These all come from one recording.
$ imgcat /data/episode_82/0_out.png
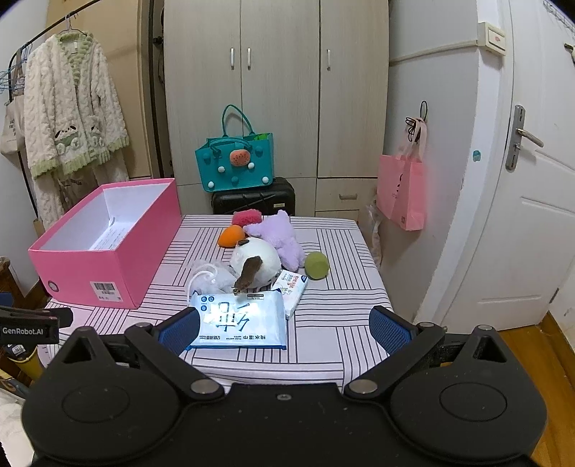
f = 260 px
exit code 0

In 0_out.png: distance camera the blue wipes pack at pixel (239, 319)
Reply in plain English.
Around 0.328 m.

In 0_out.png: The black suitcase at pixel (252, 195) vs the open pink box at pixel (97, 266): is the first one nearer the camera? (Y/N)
N.

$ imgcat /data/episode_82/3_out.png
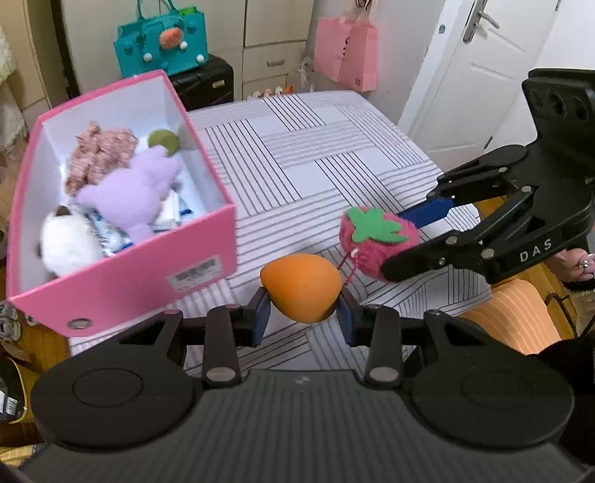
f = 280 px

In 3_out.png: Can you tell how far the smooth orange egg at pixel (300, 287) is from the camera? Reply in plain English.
The camera is 0.141 m from the smooth orange egg at pixel (300, 287).

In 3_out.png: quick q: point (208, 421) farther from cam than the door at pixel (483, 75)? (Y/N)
N.

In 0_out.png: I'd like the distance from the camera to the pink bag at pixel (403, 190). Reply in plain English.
Approximately 0.941 m.

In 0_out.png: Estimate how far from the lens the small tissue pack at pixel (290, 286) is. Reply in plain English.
I'd estimate 0.387 m.

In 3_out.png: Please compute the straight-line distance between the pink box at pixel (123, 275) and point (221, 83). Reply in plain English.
About 0.898 m.

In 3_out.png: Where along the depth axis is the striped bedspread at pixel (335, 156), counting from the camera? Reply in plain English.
That's 0.412 m.

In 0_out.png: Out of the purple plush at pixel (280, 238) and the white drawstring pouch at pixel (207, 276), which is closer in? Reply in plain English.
It's the white drawstring pouch.

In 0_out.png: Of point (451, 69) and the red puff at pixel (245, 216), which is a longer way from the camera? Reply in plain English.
point (451, 69)

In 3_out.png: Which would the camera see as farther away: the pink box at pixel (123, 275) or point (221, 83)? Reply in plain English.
It's point (221, 83).

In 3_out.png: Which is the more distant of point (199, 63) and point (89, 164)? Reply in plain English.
Point (199, 63), by depth.

